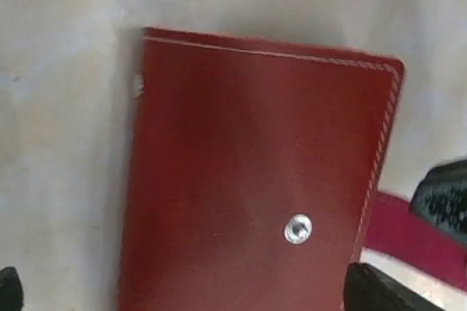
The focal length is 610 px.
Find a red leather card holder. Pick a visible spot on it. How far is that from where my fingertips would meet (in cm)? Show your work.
Where the fingertips would meet: at (187, 279), depth ~ 14.9 cm
Red leather card holder: at (262, 129), depth ~ 16.7 cm
Forward = object depth - fingertip depth = 16.7 - 14.9 = 1.8 cm
Right of the fingertips ~ 2.1 cm
Down from the fingertips ~ -3.9 cm
Distance = sqrt(forward**2 + right**2 + down**2) = sqrt(1.8**2 + 2.1**2 + (-3.9)**2) = 4.8 cm
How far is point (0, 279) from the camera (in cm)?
13.3
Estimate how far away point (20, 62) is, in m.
0.160
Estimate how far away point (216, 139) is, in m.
0.166
